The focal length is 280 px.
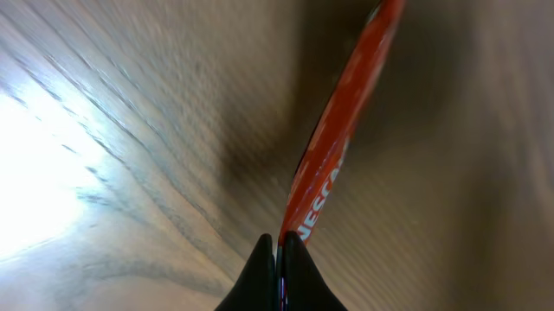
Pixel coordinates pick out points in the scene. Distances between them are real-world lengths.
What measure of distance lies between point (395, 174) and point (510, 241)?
13.1 cm

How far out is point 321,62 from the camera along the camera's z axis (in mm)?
133

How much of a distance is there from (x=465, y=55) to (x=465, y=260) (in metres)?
0.14

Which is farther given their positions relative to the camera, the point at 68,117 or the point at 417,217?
the point at 417,217

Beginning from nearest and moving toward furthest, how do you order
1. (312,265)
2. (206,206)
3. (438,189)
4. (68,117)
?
(312,265) < (68,117) < (206,206) < (438,189)

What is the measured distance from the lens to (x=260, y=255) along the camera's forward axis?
76mm

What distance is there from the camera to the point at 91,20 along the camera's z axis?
0.10m

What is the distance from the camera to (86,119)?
110mm

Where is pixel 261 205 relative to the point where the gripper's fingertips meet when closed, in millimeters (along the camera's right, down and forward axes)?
(-6, -9, 47)

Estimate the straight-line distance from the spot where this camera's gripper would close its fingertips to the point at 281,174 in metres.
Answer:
0.05

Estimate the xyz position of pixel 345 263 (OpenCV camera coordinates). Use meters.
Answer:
(0.043, 0.066, 0.168)

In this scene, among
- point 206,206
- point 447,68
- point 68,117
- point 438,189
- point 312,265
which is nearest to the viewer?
point 312,265

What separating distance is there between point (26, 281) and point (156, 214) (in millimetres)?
59

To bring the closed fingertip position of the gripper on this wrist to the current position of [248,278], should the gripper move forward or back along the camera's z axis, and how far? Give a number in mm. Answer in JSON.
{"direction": "back", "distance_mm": 31}

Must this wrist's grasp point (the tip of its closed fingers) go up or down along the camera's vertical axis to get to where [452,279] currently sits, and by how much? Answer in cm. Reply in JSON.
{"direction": "down", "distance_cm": 5.6}

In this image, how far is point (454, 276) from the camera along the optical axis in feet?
0.66

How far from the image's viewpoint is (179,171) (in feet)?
0.41

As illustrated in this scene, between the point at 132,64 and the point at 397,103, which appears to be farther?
the point at 397,103

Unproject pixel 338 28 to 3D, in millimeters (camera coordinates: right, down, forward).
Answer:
(30, -59, 131)

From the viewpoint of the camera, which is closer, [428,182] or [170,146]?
[170,146]

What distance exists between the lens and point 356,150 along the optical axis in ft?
0.49

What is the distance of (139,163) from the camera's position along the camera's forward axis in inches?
4.74

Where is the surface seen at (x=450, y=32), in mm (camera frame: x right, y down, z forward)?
(94, -66, 149)

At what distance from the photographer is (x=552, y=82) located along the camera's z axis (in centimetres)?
18.1

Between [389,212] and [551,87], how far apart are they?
5.40 inches

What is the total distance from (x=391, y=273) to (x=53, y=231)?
187 mm

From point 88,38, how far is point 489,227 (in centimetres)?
26.1
